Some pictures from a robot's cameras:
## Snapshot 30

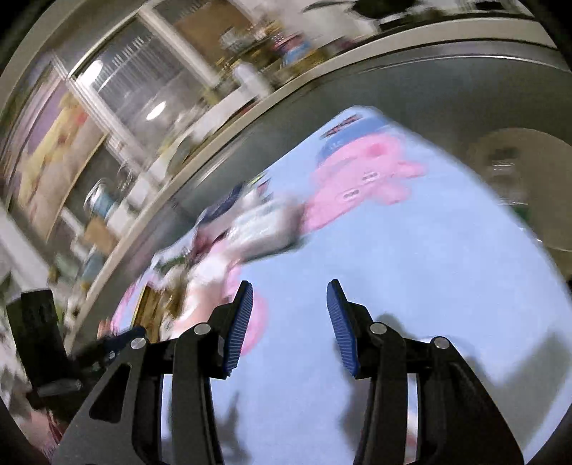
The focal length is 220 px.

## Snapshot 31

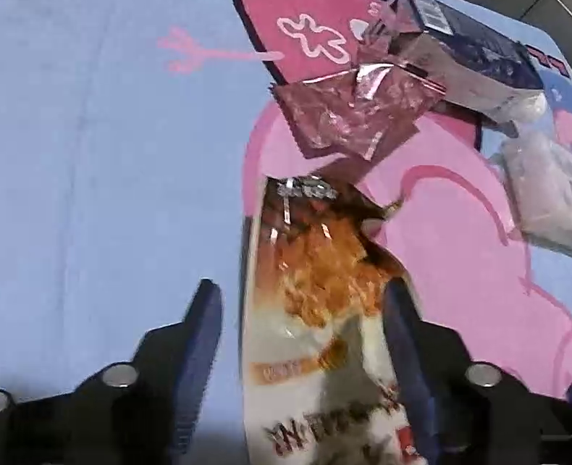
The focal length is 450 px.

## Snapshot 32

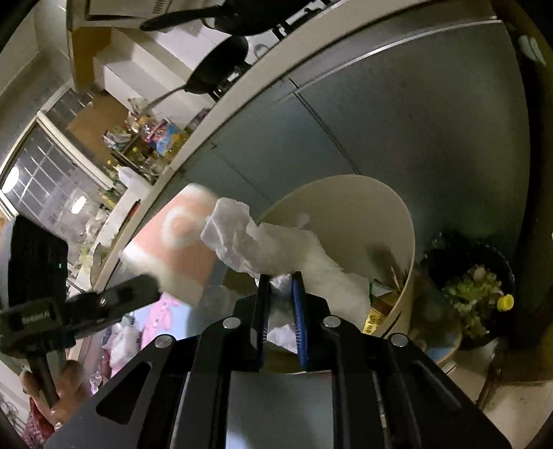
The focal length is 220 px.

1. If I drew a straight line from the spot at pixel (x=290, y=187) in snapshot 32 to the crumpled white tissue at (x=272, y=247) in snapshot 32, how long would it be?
49 cm.
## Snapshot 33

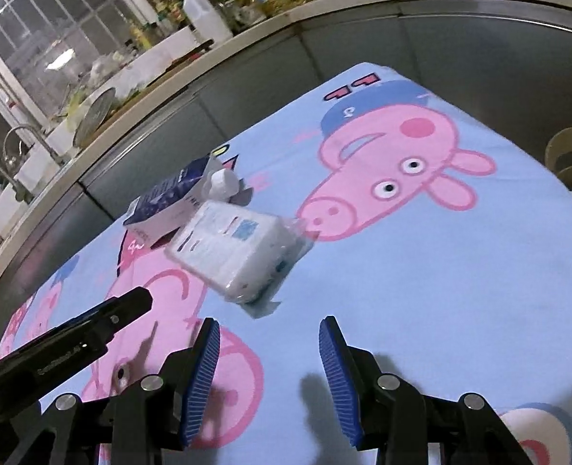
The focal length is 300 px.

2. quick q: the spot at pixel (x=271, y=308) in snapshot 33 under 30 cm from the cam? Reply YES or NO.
YES.
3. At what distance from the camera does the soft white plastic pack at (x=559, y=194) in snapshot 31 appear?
23 cm.
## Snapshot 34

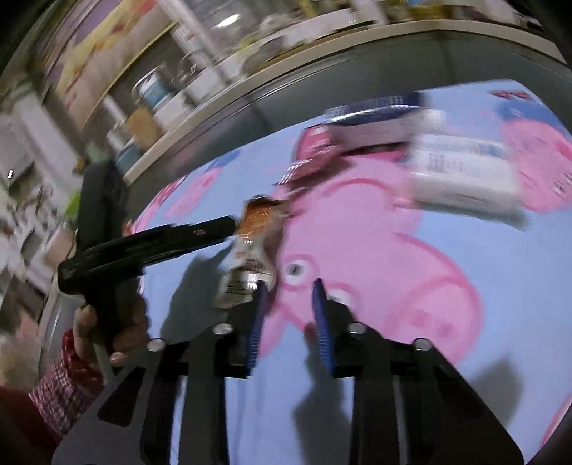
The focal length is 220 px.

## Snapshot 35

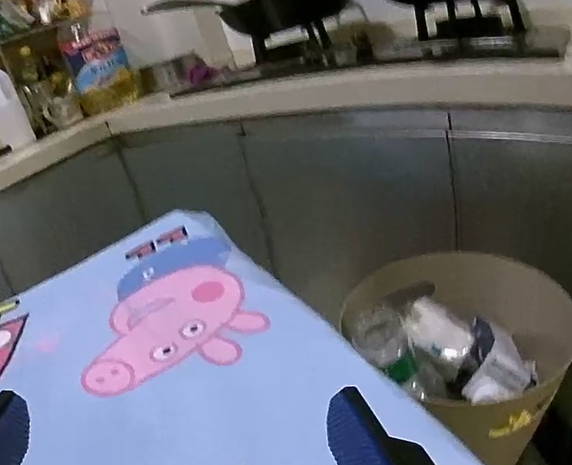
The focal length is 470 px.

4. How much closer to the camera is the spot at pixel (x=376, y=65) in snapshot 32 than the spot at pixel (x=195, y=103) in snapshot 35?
62 cm.
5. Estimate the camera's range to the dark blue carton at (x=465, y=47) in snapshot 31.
22 cm.
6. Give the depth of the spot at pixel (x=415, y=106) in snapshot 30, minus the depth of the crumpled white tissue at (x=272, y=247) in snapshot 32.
34 cm.
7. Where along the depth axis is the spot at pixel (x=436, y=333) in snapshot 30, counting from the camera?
10 cm.
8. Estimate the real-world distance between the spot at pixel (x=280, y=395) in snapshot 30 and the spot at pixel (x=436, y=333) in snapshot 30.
12 cm.
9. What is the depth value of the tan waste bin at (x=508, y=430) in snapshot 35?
31 cm.
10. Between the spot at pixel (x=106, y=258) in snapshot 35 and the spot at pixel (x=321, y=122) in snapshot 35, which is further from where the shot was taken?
The spot at pixel (x=321, y=122) in snapshot 35.
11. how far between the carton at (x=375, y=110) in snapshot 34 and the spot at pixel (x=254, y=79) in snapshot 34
55 cm.
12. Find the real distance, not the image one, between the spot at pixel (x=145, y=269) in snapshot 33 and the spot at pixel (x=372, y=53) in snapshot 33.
69 cm.
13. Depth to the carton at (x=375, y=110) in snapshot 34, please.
19 cm.
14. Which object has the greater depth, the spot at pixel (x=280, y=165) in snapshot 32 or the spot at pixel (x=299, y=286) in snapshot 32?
The spot at pixel (x=280, y=165) in snapshot 32.
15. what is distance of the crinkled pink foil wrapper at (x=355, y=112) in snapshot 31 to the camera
21 cm.
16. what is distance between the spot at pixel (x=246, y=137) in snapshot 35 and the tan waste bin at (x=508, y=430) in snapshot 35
63 cm.
